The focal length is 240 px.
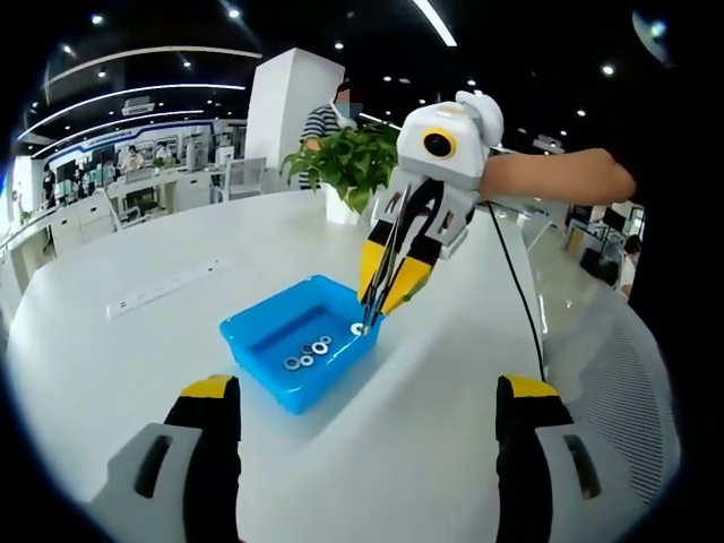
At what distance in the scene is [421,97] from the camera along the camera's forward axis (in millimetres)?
3881

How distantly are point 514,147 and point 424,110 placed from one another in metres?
6.176

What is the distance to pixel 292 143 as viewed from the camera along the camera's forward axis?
274.4 centimetres

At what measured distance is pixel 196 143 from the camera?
2149 millimetres

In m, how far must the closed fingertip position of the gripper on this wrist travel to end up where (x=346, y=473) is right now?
0.120

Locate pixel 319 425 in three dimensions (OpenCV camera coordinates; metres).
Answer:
(-0.045, 0.146, 0.190)

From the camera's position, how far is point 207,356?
229 mm

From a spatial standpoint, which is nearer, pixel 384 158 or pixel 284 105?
pixel 384 158

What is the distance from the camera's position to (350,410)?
0.697ft

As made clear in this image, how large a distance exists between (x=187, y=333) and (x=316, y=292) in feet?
0.661

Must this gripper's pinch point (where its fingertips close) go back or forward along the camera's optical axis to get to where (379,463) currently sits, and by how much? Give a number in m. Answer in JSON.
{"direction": "forward", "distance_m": 0.046}

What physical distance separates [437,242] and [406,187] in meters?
0.062

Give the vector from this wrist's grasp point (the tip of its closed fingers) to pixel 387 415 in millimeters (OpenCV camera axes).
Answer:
(17, 87, 95)

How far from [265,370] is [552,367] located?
1.360ft

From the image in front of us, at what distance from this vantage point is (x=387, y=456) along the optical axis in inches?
6.64

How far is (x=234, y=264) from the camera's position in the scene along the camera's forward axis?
1.427 feet

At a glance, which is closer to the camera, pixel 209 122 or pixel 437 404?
pixel 437 404

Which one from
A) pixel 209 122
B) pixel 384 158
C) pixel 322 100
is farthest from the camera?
pixel 209 122

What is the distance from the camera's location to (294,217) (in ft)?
2.521

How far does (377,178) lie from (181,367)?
0.633 meters

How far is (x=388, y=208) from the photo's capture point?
0.200m

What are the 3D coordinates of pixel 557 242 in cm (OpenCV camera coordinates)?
(463.7, -72.2, 444.8)

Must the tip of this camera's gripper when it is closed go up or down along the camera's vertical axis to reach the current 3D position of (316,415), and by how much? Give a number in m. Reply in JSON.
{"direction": "down", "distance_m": 0.082}

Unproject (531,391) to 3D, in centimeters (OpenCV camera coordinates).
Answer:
(7.1, 5.2, 7.6)

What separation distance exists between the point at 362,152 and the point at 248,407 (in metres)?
0.608

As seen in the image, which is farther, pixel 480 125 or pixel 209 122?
pixel 209 122

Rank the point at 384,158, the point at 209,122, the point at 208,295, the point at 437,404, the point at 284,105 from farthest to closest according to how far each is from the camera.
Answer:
the point at 209,122 > the point at 284,105 > the point at 384,158 > the point at 208,295 > the point at 437,404
